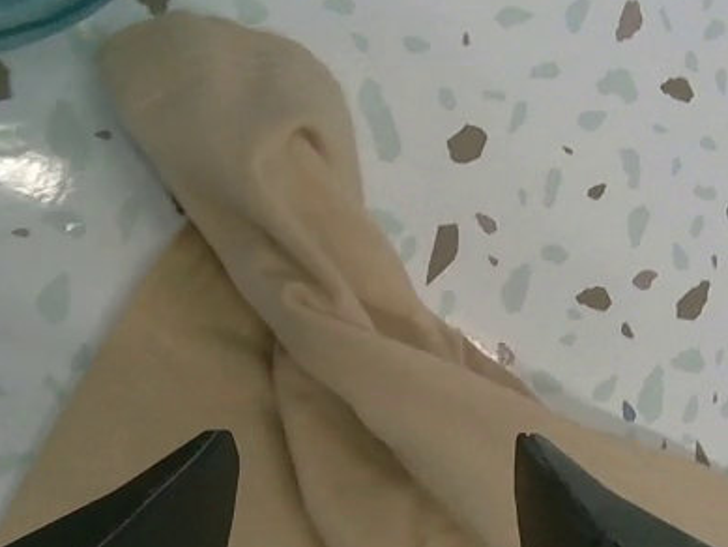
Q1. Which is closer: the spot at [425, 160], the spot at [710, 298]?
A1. The spot at [425, 160].

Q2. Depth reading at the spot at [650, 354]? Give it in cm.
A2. Approximately 33.3 centimetres.

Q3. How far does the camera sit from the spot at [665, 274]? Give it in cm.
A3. Approximately 33.6 centimetres.

